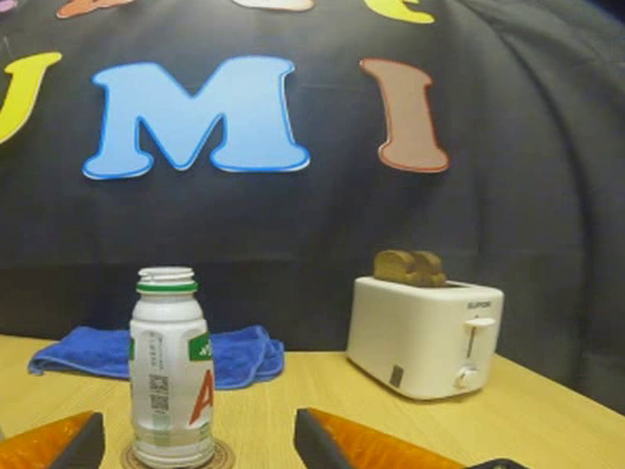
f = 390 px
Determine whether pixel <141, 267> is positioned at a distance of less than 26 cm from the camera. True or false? false
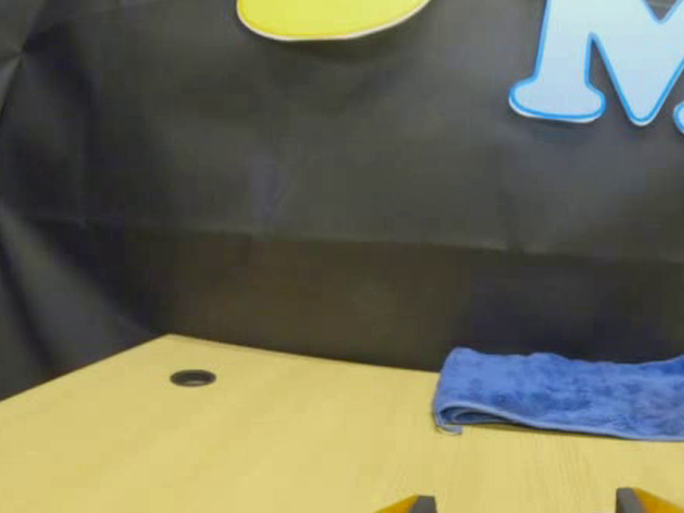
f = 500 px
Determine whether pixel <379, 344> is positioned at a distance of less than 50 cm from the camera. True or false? false
